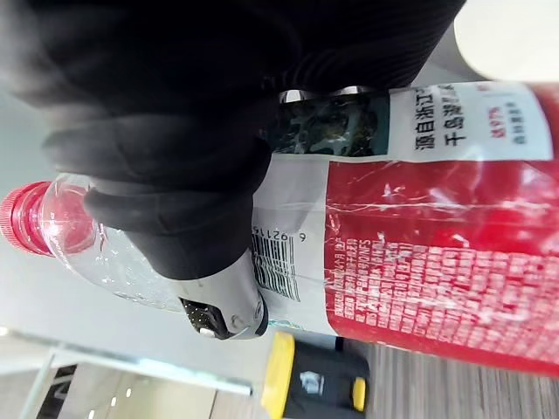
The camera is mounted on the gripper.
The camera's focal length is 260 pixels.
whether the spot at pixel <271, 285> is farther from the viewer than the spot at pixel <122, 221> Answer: Yes
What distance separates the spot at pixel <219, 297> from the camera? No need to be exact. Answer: 70 millimetres
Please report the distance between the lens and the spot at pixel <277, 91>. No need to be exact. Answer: 60 millimetres
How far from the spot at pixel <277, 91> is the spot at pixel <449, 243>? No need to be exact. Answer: 54 millimetres
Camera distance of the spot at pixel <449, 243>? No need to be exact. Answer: 63 millimetres
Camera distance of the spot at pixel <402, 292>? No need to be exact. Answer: 70 millimetres
